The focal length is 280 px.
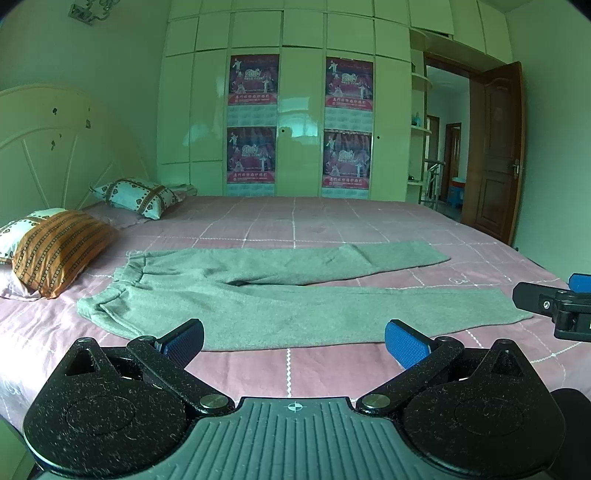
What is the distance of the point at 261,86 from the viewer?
6.045 ft

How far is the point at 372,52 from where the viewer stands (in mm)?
1741

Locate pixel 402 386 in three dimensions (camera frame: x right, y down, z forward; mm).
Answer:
(30, 36, 68)

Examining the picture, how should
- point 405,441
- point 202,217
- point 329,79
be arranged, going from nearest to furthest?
1. point 405,441
2. point 202,217
3. point 329,79

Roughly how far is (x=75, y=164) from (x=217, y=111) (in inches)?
48.57

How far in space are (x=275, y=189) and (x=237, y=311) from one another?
179.8 centimetres

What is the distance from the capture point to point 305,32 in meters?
1.662

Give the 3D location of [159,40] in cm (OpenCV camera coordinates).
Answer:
(-108.9, -174.8, 150.9)

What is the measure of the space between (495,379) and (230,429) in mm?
72

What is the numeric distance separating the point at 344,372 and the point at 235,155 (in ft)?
6.644

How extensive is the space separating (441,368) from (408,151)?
7.878ft

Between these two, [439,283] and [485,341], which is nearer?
[485,341]

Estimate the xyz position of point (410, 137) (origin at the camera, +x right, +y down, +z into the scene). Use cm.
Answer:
(98.1, -101.6, 204.6)

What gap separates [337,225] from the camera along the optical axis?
1.026 m

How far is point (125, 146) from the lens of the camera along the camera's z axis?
143.9cm

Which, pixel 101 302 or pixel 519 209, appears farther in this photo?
pixel 519 209

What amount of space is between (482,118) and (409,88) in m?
1.227

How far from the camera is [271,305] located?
497mm

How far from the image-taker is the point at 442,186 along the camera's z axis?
5.307 metres

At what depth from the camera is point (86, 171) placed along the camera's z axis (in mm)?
1085

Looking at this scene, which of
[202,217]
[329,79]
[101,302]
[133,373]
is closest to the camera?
[133,373]

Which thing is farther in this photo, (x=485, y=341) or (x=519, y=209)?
(x=519, y=209)

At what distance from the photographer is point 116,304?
1.440ft
